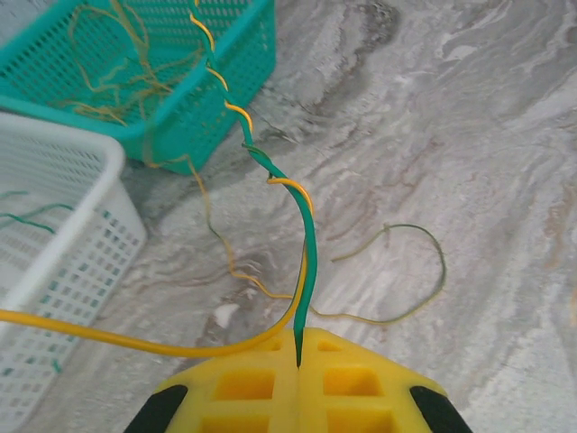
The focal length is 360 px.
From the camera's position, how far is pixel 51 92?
49.5 centimetres

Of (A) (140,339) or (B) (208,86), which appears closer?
(A) (140,339)

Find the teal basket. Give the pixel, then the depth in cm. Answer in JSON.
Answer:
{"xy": [225, 63], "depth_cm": 33.5}

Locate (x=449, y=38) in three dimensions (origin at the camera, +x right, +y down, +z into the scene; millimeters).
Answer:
(177, -202, 397)

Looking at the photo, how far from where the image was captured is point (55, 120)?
32.1 centimetres

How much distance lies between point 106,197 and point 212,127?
140mm

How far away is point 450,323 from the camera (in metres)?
0.243

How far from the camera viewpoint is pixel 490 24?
390mm

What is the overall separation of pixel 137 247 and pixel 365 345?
0.737 feet

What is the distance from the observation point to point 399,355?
0.790 ft

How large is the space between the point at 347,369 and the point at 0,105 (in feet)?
1.515

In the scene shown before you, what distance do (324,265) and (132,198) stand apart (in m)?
0.237

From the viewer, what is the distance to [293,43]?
1.546 feet

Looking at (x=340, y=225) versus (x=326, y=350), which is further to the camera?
(x=340, y=225)

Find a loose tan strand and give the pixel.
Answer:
[437, 289]

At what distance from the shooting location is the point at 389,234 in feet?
0.951

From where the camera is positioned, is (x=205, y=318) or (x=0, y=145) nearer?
(x=205, y=318)

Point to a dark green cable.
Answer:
(311, 261)

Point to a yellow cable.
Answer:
[135, 341]

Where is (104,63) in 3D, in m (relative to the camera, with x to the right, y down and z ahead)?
(-0.292, -0.237, 0.541)

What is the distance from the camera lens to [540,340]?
8.80 inches
